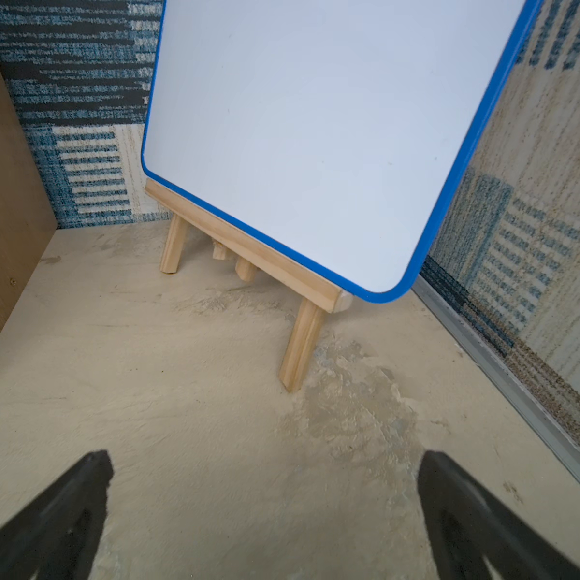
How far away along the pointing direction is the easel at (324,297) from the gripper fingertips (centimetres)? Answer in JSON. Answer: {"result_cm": 10.8}
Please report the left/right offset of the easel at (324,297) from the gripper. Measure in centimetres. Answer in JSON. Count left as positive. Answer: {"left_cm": -3.4}
